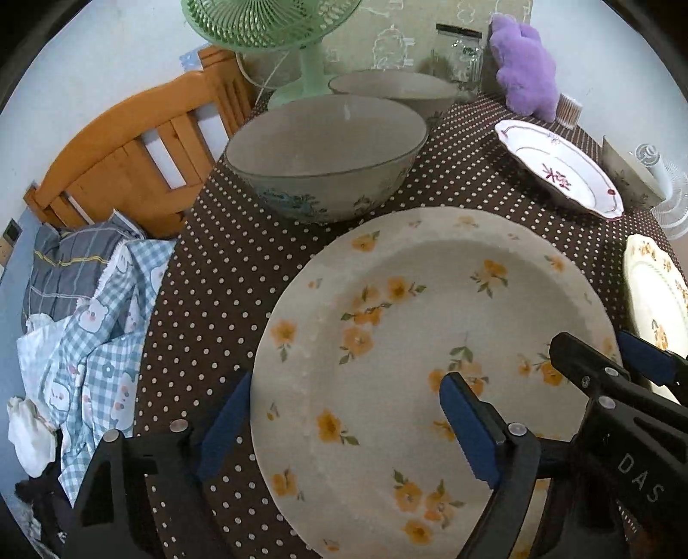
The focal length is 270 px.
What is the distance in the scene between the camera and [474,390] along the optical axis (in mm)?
122

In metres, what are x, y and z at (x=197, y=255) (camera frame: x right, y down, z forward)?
(-0.120, -0.035, 0.187)

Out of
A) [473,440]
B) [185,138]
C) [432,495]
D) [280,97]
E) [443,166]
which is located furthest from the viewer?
[185,138]

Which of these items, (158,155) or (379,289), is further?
(158,155)

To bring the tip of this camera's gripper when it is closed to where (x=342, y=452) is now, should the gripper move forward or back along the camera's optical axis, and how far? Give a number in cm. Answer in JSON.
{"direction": "back", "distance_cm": 2.8}

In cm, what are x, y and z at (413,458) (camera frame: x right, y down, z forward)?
(3.1, 7.6, 10.7)

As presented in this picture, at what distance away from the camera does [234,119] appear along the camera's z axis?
39.8cm

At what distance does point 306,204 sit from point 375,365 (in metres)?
0.089

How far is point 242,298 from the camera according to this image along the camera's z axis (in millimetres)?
165

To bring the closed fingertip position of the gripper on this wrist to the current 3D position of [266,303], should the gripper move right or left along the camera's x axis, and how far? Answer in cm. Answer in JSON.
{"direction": "left", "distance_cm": 5.1}

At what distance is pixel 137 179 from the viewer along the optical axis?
1.555 ft

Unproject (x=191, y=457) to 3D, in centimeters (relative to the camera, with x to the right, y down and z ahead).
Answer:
(-4.5, 4.6, 5.7)

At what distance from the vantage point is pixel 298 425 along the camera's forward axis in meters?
0.099

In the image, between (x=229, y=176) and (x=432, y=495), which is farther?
(x=229, y=176)

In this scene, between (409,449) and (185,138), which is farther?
(185,138)

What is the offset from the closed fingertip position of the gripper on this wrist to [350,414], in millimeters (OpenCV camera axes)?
(2, 19, -16)

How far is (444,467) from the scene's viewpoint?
10.4 centimetres

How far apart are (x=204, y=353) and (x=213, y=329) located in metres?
0.017

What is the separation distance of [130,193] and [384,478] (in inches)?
32.46

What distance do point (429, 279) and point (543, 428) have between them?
11.1 cm

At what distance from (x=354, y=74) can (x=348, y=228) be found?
0.199 meters

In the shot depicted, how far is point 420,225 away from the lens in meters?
0.141

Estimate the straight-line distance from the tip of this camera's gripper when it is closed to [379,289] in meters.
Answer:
0.044

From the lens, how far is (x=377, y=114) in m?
0.158

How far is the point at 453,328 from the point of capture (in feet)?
0.448

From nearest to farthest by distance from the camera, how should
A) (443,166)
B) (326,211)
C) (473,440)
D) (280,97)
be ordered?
(473,440) < (326,211) < (443,166) < (280,97)

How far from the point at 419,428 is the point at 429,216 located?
0.115 meters
